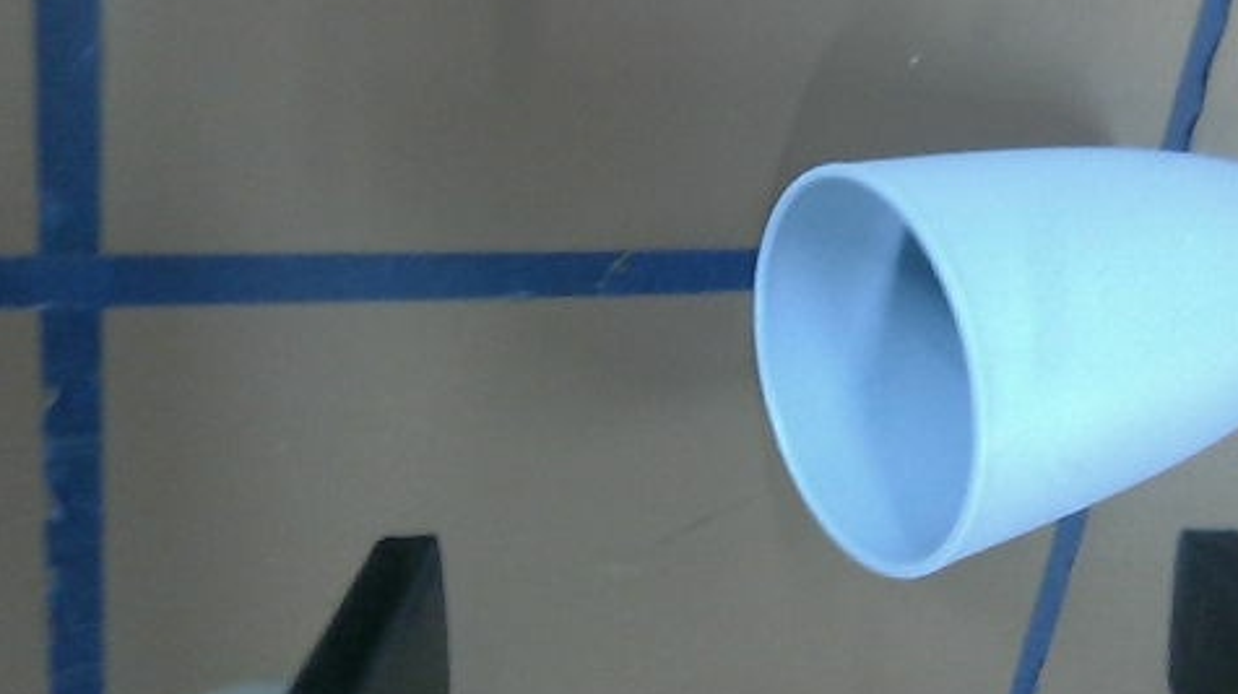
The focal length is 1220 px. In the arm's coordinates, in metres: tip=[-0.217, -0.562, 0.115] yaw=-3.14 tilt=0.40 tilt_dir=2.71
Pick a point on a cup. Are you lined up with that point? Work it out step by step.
Cup: at (1036, 352)
Where the gripper would land: (602, 286)
Error right in the picture ≈ 0.056 m
Error up in the picture ≈ 0.007 m (measured parallel to the ground, though from here the point appears below the landing spot)
Picture right, in the arm's axes = (cos(yaw), sin(yaw)) = (cos(-3.14), sin(-3.14)) = (-1.000, -0.002)
Picture up, in the arm's axes = (-sin(yaw), cos(yaw)) = (0.002, -1.000)
Move = error right · picture right + error up · picture up = 0.056 · (-1.000, -0.002) + 0.007 · (0.002, -1.000) = (-0.056, -0.007) m
Goal = tip + move = (-0.217, -0.562) + (-0.056, -0.007) = (-0.273, -0.569) m
Length of the move = √((-0.056)² + (-0.007)²) = 0.056 m
Lined up (within 0.02 m)? 0.056 ≥ 0.02, so no
